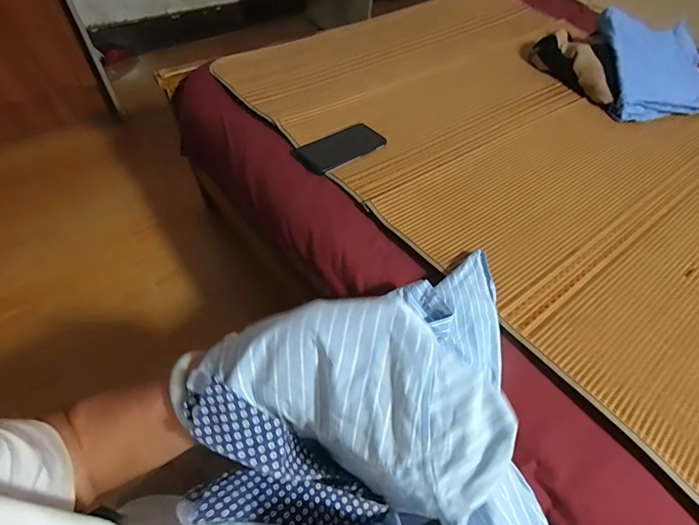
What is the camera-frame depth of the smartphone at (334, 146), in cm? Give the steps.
Opposite edges: (302, 164), (376, 132)
Actual size across the line of sight ≈ 15.1 cm
Size in the image = sqrt((376 - 302)^2 + (164 - 132)^2) = 81 px
Focal length ≈ 370 px
Distance from the camera = focal length * actual size / size in the image = 370 * 15.1 / 81 = 69.0 cm
